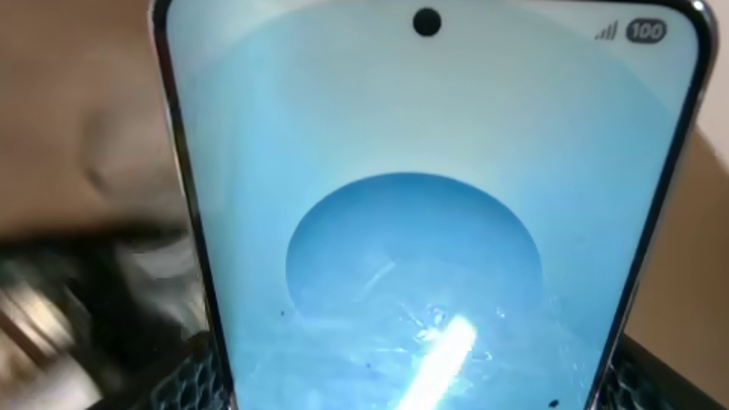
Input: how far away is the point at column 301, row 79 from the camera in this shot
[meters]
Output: That's 0.066 m.
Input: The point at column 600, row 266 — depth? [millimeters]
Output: 74 mm from the camera.
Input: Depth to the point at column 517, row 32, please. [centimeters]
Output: It's roughly 5.9 cm from the lens.
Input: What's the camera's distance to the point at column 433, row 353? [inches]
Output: The depth is 3.4 in.
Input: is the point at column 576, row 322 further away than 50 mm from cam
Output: yes
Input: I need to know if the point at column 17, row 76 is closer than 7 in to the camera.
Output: no
